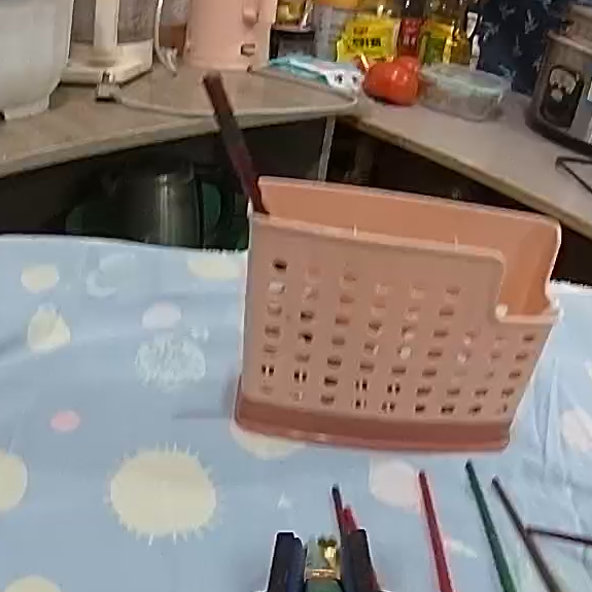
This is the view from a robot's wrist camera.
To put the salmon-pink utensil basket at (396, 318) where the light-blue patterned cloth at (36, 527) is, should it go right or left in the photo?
left

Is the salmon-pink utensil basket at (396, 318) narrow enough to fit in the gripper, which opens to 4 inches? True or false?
false

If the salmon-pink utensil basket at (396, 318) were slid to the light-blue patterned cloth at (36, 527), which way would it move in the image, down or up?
down

